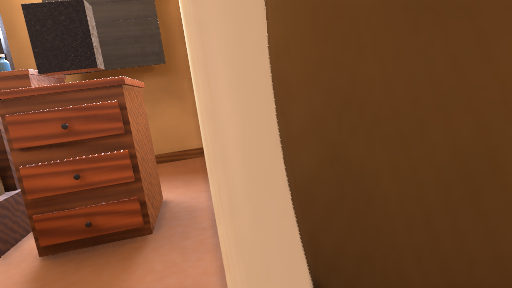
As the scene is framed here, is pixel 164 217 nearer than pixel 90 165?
No

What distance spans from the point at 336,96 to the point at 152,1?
2.475 m

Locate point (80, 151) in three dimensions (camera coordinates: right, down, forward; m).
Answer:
(-0.699, 0.030, 1.241)

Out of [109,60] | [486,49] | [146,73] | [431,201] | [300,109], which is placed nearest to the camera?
[486,49]

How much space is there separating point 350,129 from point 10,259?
1511 mm

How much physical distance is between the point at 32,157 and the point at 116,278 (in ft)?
1.944

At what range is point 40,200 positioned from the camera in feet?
4.066

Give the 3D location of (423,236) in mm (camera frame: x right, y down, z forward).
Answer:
(171, 95, 319)

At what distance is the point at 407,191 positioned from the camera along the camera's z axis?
333mm

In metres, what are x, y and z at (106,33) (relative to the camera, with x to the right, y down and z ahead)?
(-1.177, -0.870, 2.456)

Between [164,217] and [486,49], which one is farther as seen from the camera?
[164,217]

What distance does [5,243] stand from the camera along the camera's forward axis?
53.61 inches

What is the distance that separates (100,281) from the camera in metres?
1.029

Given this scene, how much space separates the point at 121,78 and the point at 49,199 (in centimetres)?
56.4

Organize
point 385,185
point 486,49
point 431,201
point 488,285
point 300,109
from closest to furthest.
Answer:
point 486,49 → point 488,285 → point 431,201 → point 385,185 → point 300,109

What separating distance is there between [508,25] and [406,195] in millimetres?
188

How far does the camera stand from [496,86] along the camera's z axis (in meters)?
0.216

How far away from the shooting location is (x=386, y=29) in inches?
12.71

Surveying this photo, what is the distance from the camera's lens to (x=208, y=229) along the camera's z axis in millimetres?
1316

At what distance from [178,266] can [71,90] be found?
776 millimetres

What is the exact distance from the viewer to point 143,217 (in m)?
1.327

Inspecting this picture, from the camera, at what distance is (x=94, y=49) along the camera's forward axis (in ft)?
4.067

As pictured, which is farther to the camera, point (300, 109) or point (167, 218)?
point (167, 218)
